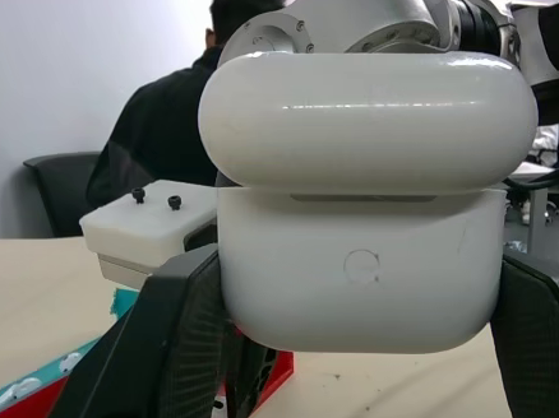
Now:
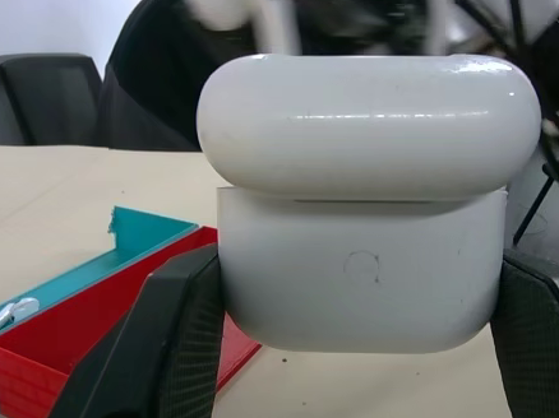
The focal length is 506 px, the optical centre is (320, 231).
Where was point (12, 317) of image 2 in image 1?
[14, 397]
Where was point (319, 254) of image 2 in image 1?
moved
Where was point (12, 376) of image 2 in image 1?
out of view
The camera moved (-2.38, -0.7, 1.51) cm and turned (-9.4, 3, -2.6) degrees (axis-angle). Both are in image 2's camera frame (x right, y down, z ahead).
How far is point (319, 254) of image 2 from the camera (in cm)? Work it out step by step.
Match in image 1: it moved, so can't triangulate
Estimated depth ≈ 8.3 cm
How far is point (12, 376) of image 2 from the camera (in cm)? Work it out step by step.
Match in image 1: out of view, so can't triangulate
Estimated depth ≈ 20.7 cm
